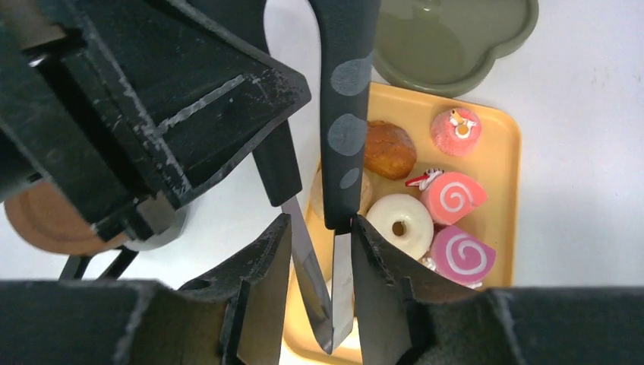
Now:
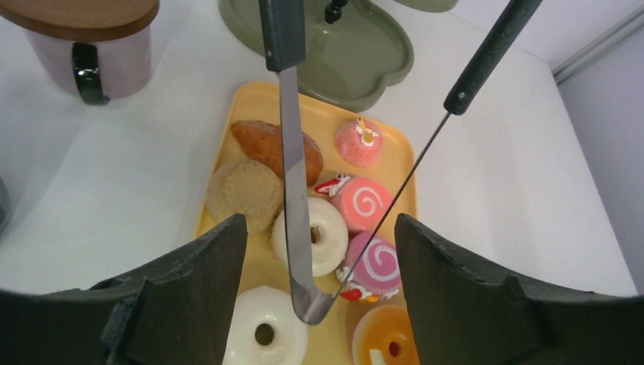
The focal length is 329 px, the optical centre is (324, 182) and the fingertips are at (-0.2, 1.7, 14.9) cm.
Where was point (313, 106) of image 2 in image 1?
[410, 98]
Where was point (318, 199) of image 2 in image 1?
[405, 196]
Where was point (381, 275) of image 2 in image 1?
[463, 269]
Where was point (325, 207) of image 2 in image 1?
[410, 203]
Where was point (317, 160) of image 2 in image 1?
[409, 155]
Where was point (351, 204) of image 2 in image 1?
[438, 200]
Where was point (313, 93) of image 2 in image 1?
[410, 84]
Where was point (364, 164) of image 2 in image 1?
[460, 154]
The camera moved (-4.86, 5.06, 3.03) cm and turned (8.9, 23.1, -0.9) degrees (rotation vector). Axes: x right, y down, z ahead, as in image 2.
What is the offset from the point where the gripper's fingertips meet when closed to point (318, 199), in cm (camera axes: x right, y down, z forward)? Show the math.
In image 1: (405, 196)
Lens distortion: small
Corrected for the turn = (405, 196) rotated by (-8.9, -23.1, 0.9) degrees = (270, 248)
Parallax in y = 248 - 199 = 49 px
Pixels from centre = 248 - 182 = 66 px
Depth = (focal length * move down - pixels from centre * move ahead) / parallax = (329 * 5.06 - 66 * 3.03) / 49 = (1664.74 - 199.98) / 49 = 1464.76 / 49 = 29.9 cm
Right of the camera = (x - centre x) * depth / focal length = (318 - 324) * 29.9 / 329 = -0.5 cm
Down from the camera = (y - centre y) * depth / focal length = (199 - 182) * 29.9 / 329 = 1.5 cm
Offset = (right, down, depth) - fingertips = (-0.5, 1.5, 29.9) - (-0.2, 1.7, 14.9) = (-0.3, -0.2, 15.0) cm
Between the fingers? no
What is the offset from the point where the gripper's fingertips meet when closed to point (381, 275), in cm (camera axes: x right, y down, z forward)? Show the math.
In image 1: (463, 269)
Lens distortion: small
Corrected for the turn = (463, 269) rotated by (-8.9, -23.1, 0.9) degrees = (324, 318)
Parallax in x = 324 - 381 = -57 px
Pixels from centre = 324 - 324 = 0 px
Depth = (focal length * move right - pixels from centre * move ahead) / parallax = (329 * (-4.86) - 0 * 3.03) / (-57) = (-1598.94 - 0) / (-57) = -1598.94 / (-57) = 28.1 cm
Right of the camera = (x - centre x) * depth / focal length = (381 - 324) * 28.1 / 329 = 4.9 cm
Down from the camera = (y - centre y) * depth / focal length = (275 - 182) * 28.1 / 329 = 7.9 cm
Offset = (right, down, depth) - fingertips = (4.9, 7.9, 28.1) - (-0.2, 1.7, 14.9) = (5.1, 6.2, 13.2) cm
Between the fingers? no
